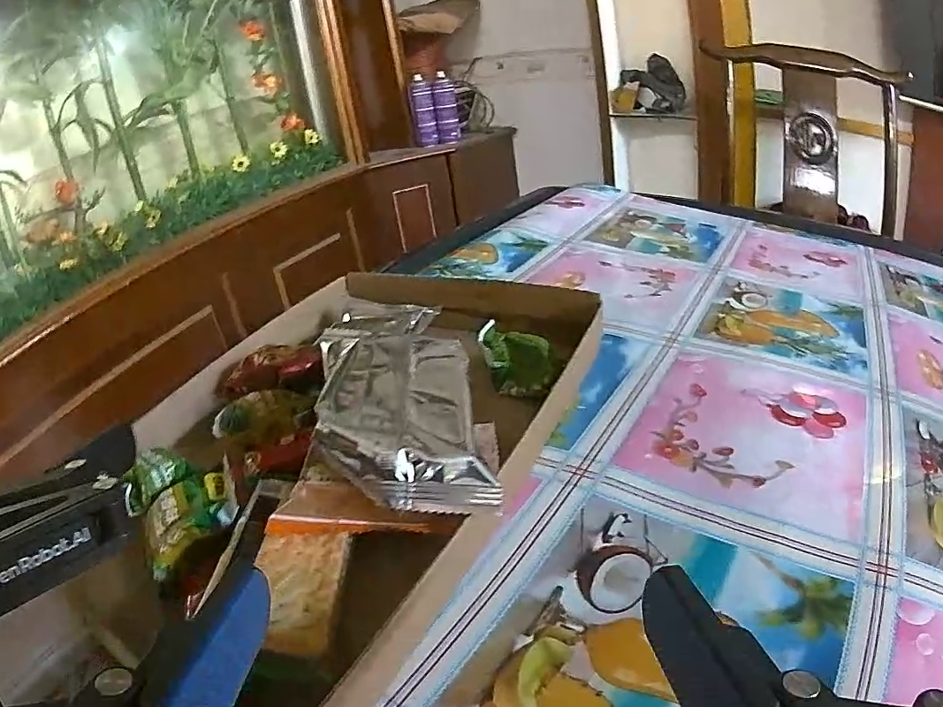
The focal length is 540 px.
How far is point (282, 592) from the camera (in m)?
0.179
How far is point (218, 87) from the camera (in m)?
1.008
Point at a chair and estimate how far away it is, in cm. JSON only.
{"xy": [809, 139], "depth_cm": 82.0}
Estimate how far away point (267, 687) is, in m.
0.175
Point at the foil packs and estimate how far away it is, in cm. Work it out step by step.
Location: (402, 413)
Endpoints: (318, 421), (473, 424)
Span in the image = sqrt((473 - 318)^2 + (424 - 421)^2) = 155 px
Real span: about 5.8 cm
Depth = focal length * real span / span in the image = 540 * 5.8 / 155 = 20.2 cm
